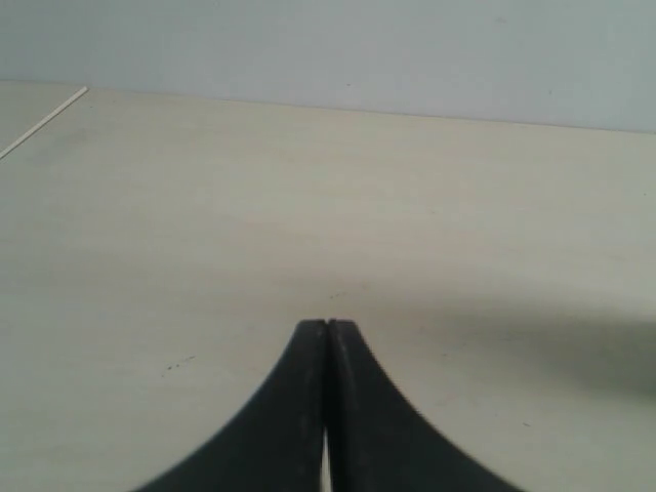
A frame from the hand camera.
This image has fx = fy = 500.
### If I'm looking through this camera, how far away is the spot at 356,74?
Approximately 64.4 centimetres.

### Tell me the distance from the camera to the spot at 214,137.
Maybe 58.7 centimetres.

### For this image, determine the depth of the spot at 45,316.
35.4 centimetres from the camera.

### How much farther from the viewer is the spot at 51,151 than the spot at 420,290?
15.0 centimetres behind.

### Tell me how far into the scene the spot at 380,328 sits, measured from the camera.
It's roughly 35.7 centimetres from the lens.

